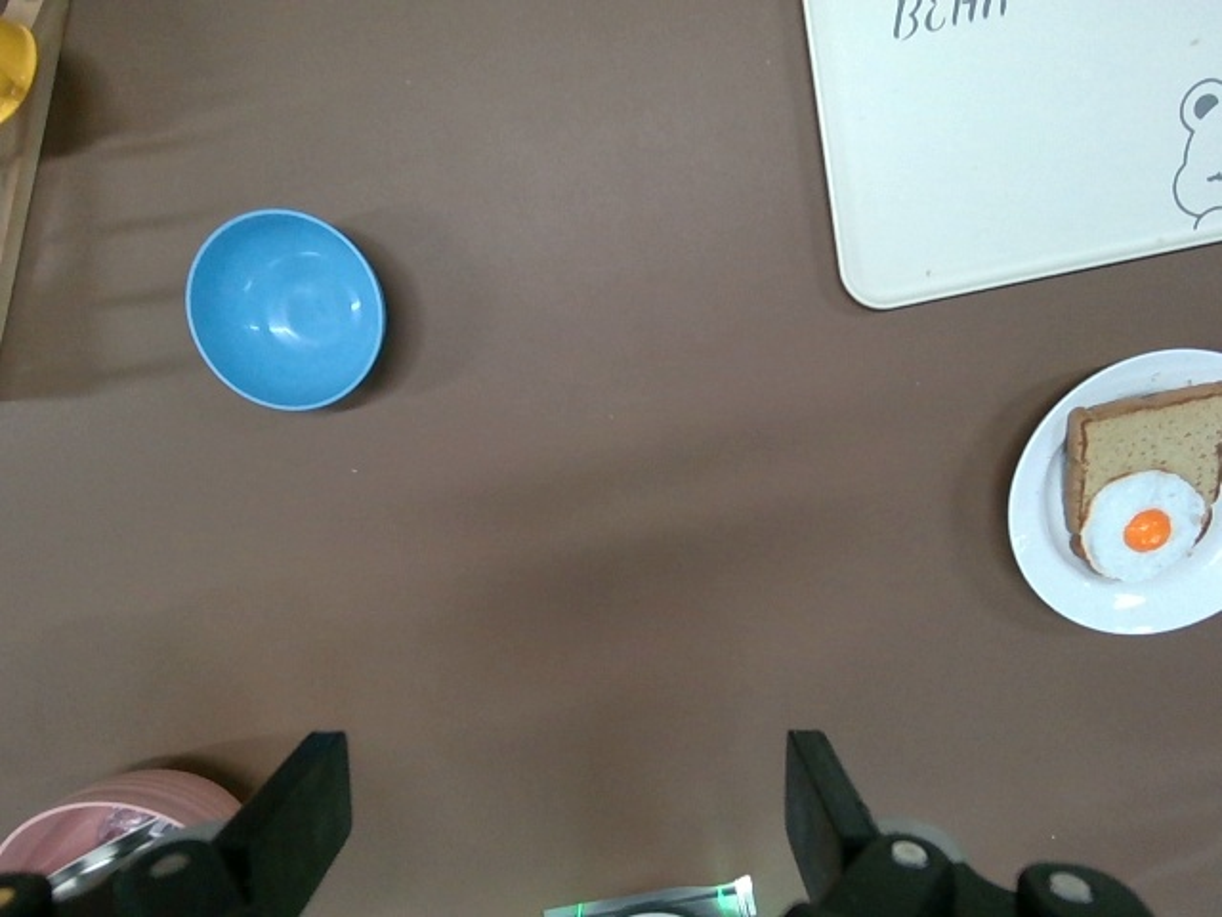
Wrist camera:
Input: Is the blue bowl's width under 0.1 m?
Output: no
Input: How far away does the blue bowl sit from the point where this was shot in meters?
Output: 0.539
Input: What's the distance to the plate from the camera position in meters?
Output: 0.574
